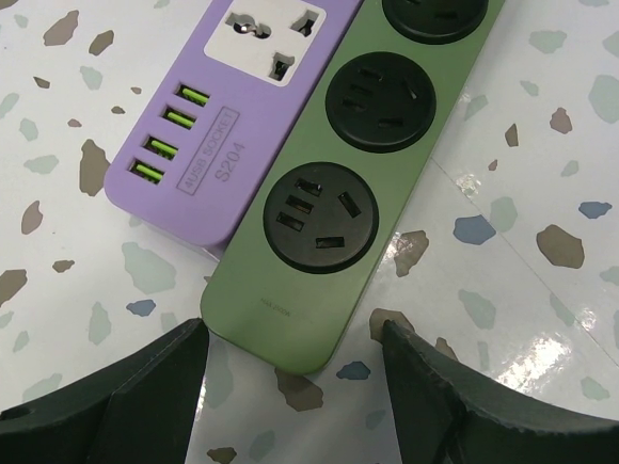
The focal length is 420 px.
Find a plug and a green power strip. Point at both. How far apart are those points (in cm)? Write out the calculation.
Plug: pixel (321, 218), depth ≈ 13.1 cm
Green power strip: pixel (283, 293), depth ≈ 12.9 cm
Difference across the image ≈ 2.6 cm
Depth difference = 13.1 - 12.9 = 0.2 cm
Total distance = √(difference across the image² + depth difference²) = √(2.6² + 0.2²) = 2.6 cm
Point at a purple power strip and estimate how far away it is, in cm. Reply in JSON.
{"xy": [200, 200], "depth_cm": 13.5}
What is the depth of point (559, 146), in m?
0.16
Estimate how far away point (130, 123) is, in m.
0.18
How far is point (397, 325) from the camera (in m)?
0.13
